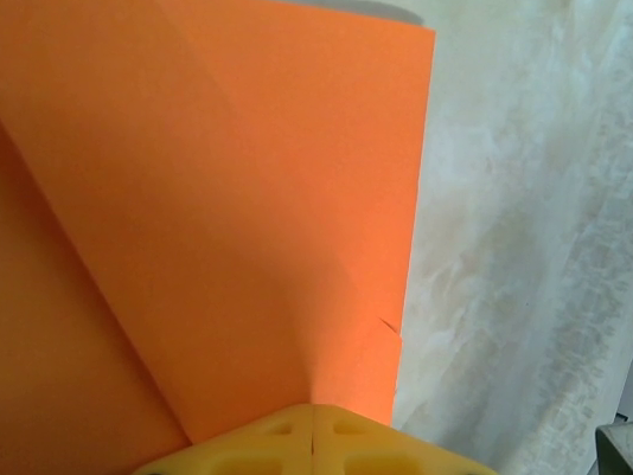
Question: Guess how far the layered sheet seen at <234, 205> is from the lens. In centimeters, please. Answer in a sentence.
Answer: The layered sheet seen at <234, 205> appears at a camera distance of 7 centimeters.

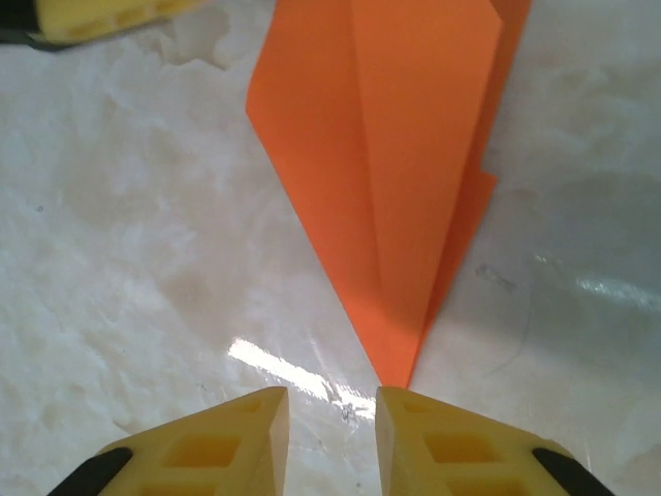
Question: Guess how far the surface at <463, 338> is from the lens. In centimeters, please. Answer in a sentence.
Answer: The surface at <463, 338> appears at a camera distance of 15 centimeters.

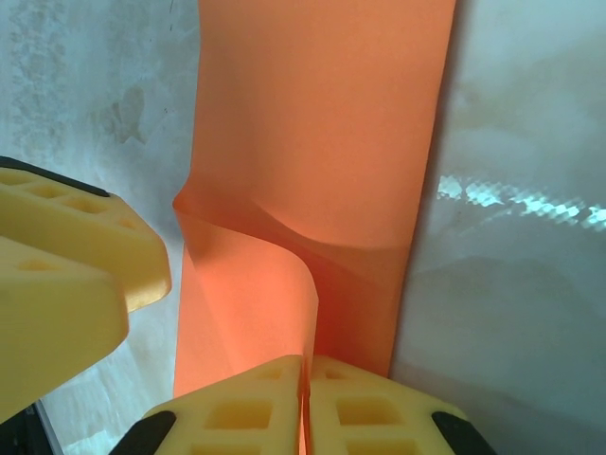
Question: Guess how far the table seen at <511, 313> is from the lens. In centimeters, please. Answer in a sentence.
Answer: The table seen at <511, 313> appears at a camera distance of 7 centimeters.

